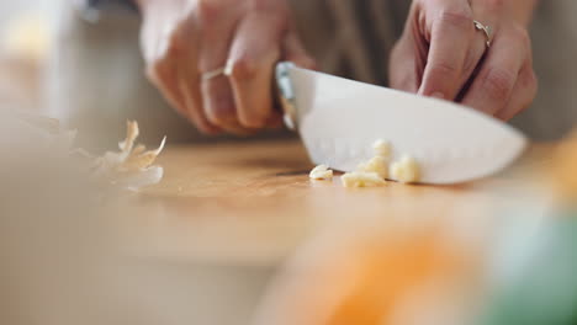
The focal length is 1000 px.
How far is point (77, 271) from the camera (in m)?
0.387
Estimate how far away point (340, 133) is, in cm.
63.5
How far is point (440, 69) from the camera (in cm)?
59.2
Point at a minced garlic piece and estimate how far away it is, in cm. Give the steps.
Location: (363, 180)
Opposite edges: (340, 179), (386, 182)
Apparent span = √((386 − 340)² + (182 − 179)²) = 46 px
True span ≈ 2.7 cm
Distance from the camera = focal length × true span / apparent span = 1000 × 2.7 / 46 = 58.7 cm
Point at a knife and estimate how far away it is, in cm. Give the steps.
Location: (397, 123)
Opposite edges: (281, 101), (518, 155)
Apparent span = √((518 − 281)² + (155 − 101)²) = 243 px
True span ≈ 14.2 cm
Distance from the camera = focal length × true span / apparent span = 1000 × 14.2 / 243 = 58.4 cm
